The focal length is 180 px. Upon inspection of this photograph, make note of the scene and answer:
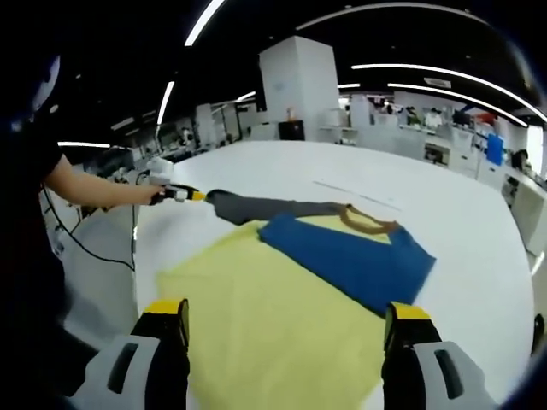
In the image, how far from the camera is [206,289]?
253 mm

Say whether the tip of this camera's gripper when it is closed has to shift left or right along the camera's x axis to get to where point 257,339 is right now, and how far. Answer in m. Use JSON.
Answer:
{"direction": "left", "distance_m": 0.040}

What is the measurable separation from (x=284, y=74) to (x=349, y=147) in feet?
8.351

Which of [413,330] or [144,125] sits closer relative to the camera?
[413,330]

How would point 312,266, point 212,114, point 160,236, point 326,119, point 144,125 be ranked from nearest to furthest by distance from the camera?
point 312,266 < point 160,236 < point 326,119 < point 144,125 < point 212,114

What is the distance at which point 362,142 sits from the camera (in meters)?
0.995

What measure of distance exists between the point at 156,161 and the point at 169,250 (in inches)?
9.23

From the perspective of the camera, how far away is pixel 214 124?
500.1cm

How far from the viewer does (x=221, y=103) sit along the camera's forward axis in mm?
4811

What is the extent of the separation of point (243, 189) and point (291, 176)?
0.177 m

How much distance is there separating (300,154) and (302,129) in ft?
6.945

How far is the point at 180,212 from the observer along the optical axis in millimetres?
520

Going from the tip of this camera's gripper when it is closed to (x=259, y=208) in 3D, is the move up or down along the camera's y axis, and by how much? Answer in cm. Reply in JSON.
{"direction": "up", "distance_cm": 8.3}

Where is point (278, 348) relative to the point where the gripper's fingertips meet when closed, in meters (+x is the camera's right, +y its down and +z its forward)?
(-0.016, 0.091, 0.041)

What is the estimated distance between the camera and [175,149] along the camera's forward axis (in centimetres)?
448.9

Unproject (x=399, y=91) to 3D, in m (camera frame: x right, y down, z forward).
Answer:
(3.993, -4.377, 4.046)

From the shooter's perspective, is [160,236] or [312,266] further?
[160,236]

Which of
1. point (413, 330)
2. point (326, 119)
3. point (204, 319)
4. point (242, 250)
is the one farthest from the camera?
point (326, 119)

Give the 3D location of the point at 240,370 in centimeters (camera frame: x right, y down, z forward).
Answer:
(-4.6, 16.6, 14.6)

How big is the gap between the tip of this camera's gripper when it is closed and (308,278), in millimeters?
133

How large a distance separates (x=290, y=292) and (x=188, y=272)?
0.617 ft

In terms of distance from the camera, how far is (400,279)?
8.39 inches

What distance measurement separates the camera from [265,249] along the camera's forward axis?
320 mm

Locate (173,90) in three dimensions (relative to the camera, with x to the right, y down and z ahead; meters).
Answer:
(-3.103, -3.703, 3.512)

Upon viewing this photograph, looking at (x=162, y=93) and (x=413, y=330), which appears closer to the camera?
(x=413, y=330)

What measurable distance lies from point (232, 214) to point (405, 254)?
390 mm

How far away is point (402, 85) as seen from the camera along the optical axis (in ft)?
12.546
